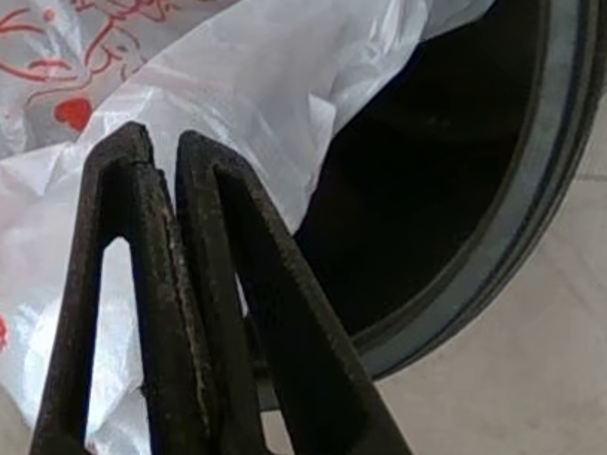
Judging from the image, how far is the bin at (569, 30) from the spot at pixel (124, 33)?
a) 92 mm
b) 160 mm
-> b)
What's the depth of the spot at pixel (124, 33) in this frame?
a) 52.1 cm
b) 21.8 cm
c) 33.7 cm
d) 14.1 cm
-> c)
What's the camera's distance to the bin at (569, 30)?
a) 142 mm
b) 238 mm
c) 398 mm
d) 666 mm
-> b)
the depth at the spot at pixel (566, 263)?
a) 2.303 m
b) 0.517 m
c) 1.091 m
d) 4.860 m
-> b)
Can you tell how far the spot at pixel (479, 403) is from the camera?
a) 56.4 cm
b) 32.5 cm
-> a)
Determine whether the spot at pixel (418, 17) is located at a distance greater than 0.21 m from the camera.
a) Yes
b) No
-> a)
